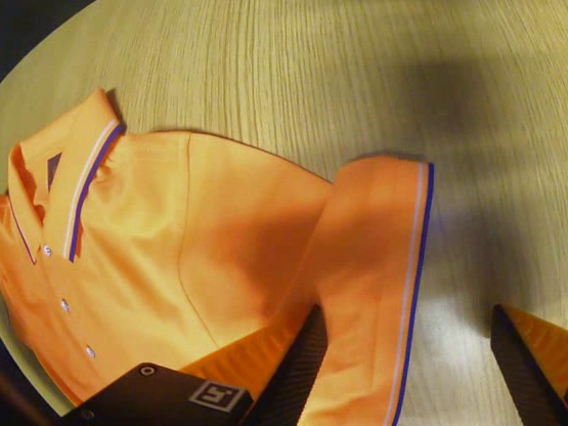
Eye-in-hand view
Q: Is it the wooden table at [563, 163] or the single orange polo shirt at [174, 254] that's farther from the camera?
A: the single orange polo shirt
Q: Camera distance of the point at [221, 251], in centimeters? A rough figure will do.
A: about 16 cm
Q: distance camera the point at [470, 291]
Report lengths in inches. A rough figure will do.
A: about 5 in
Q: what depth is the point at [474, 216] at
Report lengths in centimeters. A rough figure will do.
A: about 12 cm
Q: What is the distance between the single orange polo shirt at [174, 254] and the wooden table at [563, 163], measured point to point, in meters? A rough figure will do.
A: about 0.20 m
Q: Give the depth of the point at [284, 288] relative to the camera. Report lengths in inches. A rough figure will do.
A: about 6 in
